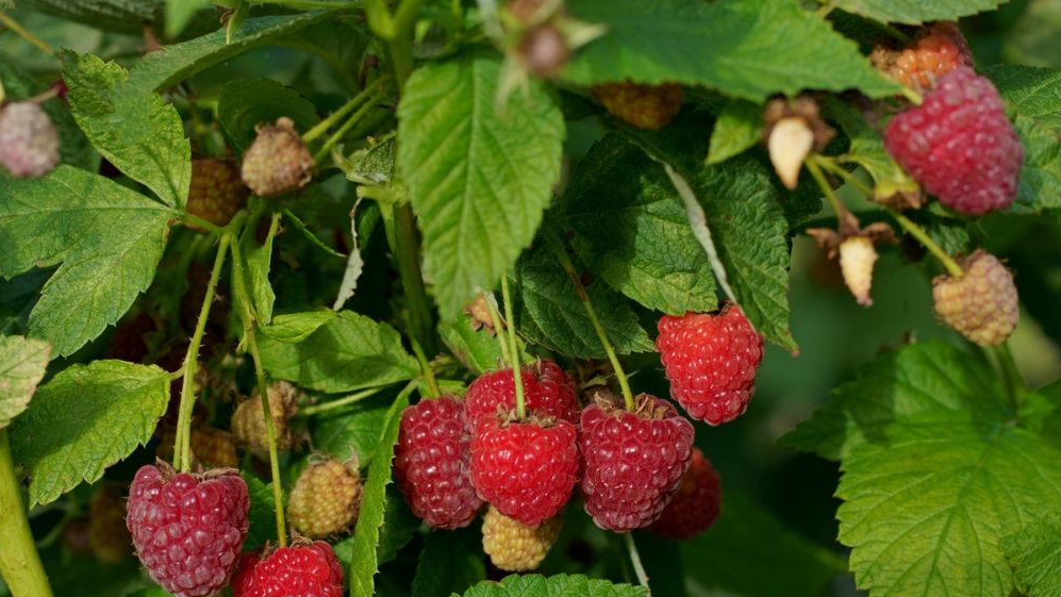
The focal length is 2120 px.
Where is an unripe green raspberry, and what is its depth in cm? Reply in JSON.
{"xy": [978, 300], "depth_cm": 33.0}
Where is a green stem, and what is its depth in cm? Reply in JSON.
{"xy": [193, 358], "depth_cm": 35.1}
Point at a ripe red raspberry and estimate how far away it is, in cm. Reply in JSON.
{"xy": [959, 144], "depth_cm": 31.4}
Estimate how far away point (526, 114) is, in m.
0.311
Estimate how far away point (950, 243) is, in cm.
33.7
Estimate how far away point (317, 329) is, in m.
0.361
